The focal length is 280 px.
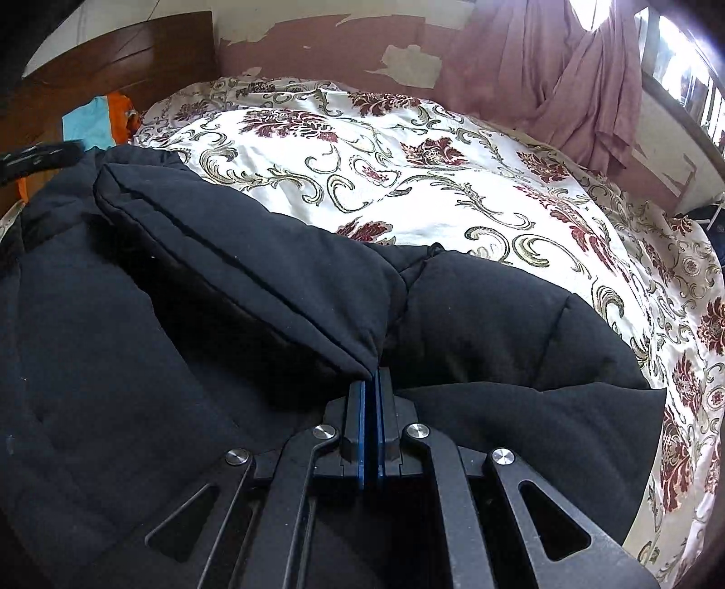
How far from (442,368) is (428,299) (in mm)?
35

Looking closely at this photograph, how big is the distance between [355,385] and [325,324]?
2.7 centimetres

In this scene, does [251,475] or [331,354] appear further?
[331,354]

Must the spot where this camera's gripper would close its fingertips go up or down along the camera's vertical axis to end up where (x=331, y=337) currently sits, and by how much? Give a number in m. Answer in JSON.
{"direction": "up", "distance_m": 0.024}

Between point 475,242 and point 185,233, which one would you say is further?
point 475,242

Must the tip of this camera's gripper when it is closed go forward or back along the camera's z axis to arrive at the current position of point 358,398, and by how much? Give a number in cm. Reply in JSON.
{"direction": "back", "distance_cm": 3.4}

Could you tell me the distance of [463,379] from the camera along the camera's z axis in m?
0.117

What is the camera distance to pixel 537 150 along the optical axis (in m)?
0.564

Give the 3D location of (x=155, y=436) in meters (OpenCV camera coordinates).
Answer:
(-0.073, 0.045, 0.069)

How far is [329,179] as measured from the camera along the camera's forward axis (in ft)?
0.987

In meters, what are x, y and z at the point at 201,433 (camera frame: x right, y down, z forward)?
(-0.058, 0.045, 0.080)

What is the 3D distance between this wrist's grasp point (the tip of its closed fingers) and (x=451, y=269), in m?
0.074

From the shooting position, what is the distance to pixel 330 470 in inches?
2.60

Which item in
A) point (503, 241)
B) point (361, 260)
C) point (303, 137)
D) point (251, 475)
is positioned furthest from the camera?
point (303, 137)

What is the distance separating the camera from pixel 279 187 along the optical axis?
27.5cm

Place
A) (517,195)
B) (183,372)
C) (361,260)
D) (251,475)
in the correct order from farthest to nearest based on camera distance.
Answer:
(517,195)
(361,260)
(183,372)
(251,475)

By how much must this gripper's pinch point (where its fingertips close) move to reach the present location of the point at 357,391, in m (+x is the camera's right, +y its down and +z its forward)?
(-0.004, -0.005, -0.030)

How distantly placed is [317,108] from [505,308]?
0.710 metres

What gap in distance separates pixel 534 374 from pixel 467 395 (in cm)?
3.5

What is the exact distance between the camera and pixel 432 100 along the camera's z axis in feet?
2.407

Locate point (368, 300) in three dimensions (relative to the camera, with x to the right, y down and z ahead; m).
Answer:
(0.002, -0.003, 0.133)

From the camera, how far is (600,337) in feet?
0.308

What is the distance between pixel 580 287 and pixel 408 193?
0.189 metres

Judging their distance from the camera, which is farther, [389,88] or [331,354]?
[389,88]

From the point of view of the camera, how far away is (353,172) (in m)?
0.326

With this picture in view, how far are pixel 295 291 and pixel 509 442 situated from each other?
0.335ft

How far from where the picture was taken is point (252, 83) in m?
0.682
